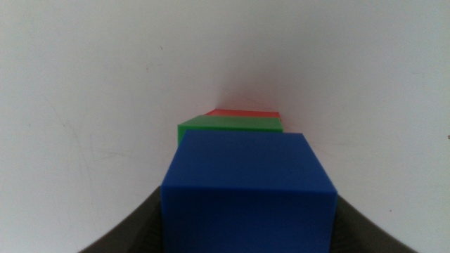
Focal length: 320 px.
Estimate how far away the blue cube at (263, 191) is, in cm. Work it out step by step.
True span ≈ 5.4 cm
Edge pixels: (162, 191), (336, 191)
Span in the image = 336 − 162 = 174 px
Distance = focal length × true span / span in the image = 320 × 5.4 / 174 = 9.9 cm
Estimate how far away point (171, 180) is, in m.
0.098
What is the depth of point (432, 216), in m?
0.238
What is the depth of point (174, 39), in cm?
23.3
